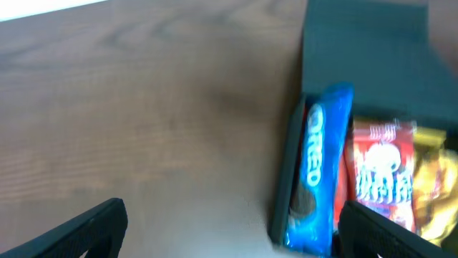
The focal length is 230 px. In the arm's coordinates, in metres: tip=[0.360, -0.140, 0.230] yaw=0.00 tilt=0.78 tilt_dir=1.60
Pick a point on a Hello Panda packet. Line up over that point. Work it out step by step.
Hello Panda packet: pixel (379, 147)
Spot straight below the gripper: (234, 208)
Offset right in the picture ≈ 0.163 m
Offset up in the picture ≈ 0.066 m
Picture right, in the arm's axes = (cos(yaw), sin(yaw)) = (cos(0.00), sin(0.00)) = (1.000, 0.000)
Picture up, in the arm's axes = (-sin(yaw), cos(yaw)) = (0.000, 1.000)
Move = offset right × picture right + offset up × picture up = 0.163 × (1.000, 0.000) + 0.066 × (0.000, 1.000) = (0.163, 0.066) m
Target = tip + move = (0.360, -0.140) + (0.163, 0.066) = (0.523, -0.074) m
Length of the move = √(0.163² + 0.066²) = 0.176 m
Lined up before moving (within 0.02 m)? 0.176 ≥ 0.02, so no
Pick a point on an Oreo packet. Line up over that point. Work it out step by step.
Oreo packet: pixel (309, 228)
Spot straight below the gripper: (234, 208)
Offset right in the picture ≈ 0.075 m
Offset up in the picture ≈ -0.017 m
Picture right, in the arm's axes = (cos(yaw), sin(yaw)) = (cos(0.00), sin(0.00)) = (1.000, 0.000)
Picture up, in the arm's axes = (-sin(yaw), cos(yaw)) = (0.000, 1.000)
Move = offset right × picture right + offset up × picture up = 0.075 × (1.000, 0.000) + (-0.017) × (0.000, 1.000) = (0.075, -0.017) m
Target = tip + move = (0.360, -0.140) + (0.075, -0.017) = (0.435, -0.157) m
Length of the move = √(0.075² + (-0.017)²) = 0.077 m
Lined up before moving (within 0.02 m)? 0.077 ≥ 0.02, so no
